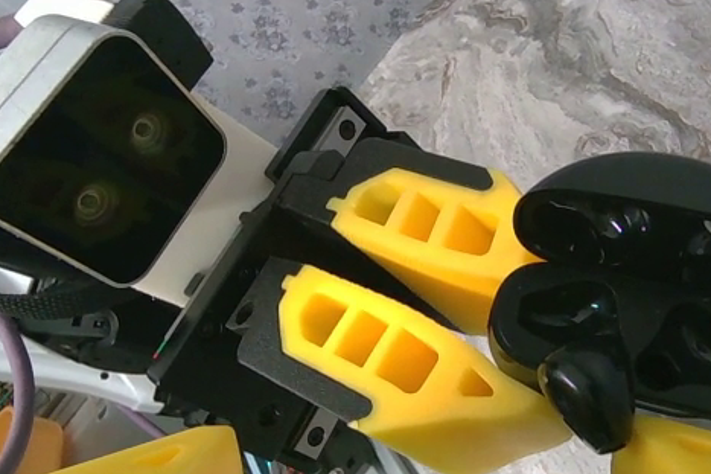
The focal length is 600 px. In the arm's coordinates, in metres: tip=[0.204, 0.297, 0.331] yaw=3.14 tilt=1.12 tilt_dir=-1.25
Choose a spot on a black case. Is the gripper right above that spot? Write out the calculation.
Black case: pixel (663, 246)
Where the gripper would land: (504, 472)
Offset right in the picture ≈ 0.040 m
Offset up in the picture ≈ 0.028 m
Picture right, in the arm's axes = (cos(yaw), sin(yaw)) = (cos(3.14), sin(3.14)) = (-1.000, 0.002)
Picture up, in the arm's axes = (-sin(yaw), cos(yaw)) = (-0.002, -1.000)
Move = offset right · picture right + offset up · picture up = 0.040 · (-1.000, 0.002) + 0.028 · (-0.002, -1.000) = (-0.040, -0.028) m
New position = tip + move = (0.204, 0.297) + (-0.040, -0.028) = (0.164, 0.269) m
Length of the move = √((-0.040)² + (-0.028)²) = 0.049 m
Lined up (within 0.02 m)? 0.049 ≥ 0.02, so no
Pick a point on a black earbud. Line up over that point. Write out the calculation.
Black earbud: pixel (585, 378)
Where the gripper would land: (504, 472)
Offset right in the picture ≈ 0.028 m
Offset up in the picture ≈ 0.005 m
Picture right, in the arm's axes = (cos(yaw), sin(yaw)) = (cos(3.14), sin(3.14)) = (-1.000, 0.002)
Picture up, in the arm's axes = (-sin(yaw), cos(yaw)) = (-0.002, -1.000)
Move = offset right · picture right + offset up · picture up = 0.028 · (-1.000, 0.002) + 0.005 · (-0.002, -1.000) = (-0.028, -0.005) m
New position = tip + move = (0.204, 0.297) + (-0.028, -0.005) = (0.176, 0.292) m
Length of the move = √((-0.028)² + (-0.005)²) = 0.028 m
Lined up before moving (within 0.02 m)? 0.028 ≥ 0.02, so no
